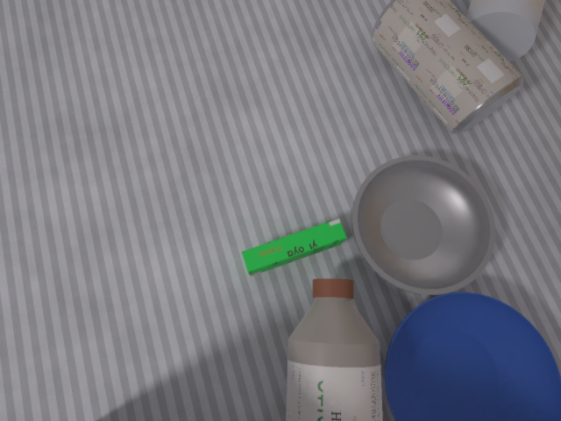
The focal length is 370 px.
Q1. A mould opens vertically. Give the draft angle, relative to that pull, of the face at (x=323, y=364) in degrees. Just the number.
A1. 70

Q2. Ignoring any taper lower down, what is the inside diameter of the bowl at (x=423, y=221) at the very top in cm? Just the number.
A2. 10.4

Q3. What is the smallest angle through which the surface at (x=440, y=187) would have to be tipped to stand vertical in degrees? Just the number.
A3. 53

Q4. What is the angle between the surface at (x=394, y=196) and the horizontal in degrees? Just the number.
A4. 24

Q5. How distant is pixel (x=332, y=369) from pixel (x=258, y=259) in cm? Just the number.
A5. 9.3

